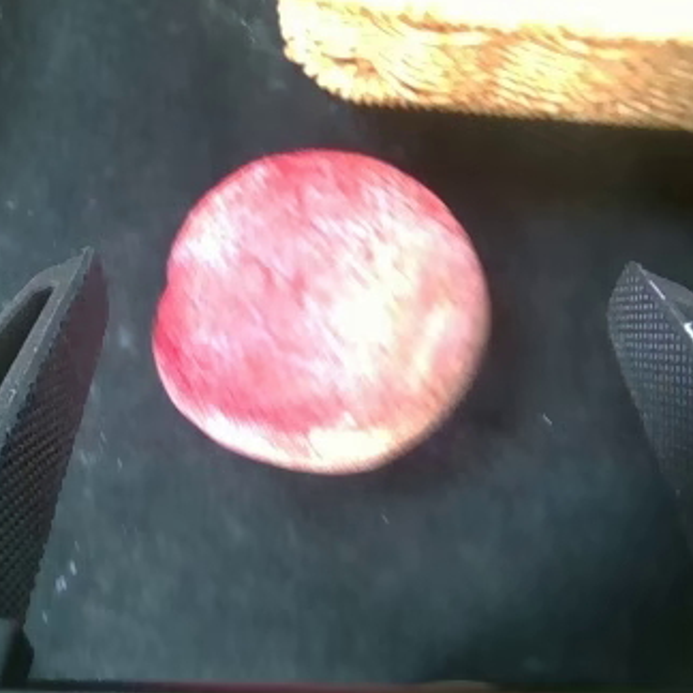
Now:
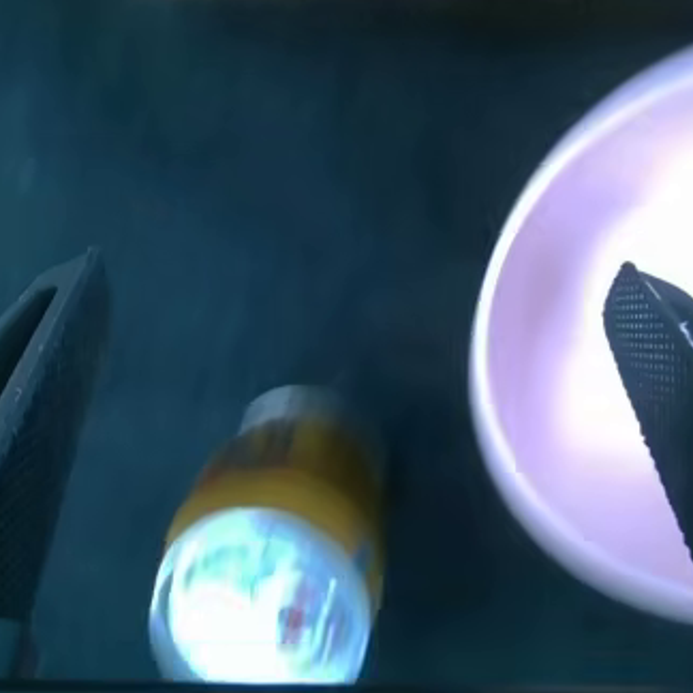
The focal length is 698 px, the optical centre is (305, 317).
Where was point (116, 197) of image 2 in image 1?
hidden
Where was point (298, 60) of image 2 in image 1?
[533, 219]
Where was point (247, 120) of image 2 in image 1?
hidden
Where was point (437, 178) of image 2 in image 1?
out of view
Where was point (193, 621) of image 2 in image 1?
out of view
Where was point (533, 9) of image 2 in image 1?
out of view
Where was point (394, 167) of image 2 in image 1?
hidden
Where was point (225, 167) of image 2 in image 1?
hidden
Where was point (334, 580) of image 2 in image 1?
out of view
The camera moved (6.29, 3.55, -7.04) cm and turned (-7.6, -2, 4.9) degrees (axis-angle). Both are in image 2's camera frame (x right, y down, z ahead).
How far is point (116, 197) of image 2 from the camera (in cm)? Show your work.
Match in image 1: hidden, so can't triangulate
Depth ≈ 25.7 cm
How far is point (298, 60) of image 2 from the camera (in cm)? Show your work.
Match in image 1: (533, 219)
Lens distortion: small
Corrected for the turn = (533, 219) rotated by (7.6, 2, -4.9) degrees = (554, 99)
Shift in x = 554 - 298 = 256 px
Pixels from centre = 554 - 305 = 249 px
Depth = (focal length * move right - pixels from centre * move ahead) / shift = (698 * 6.29 - 249 * (-7.04)) / 256 = (4390.42 - (-1752.96)) / 256 = 6143.38 / 256 = 24.0 cm
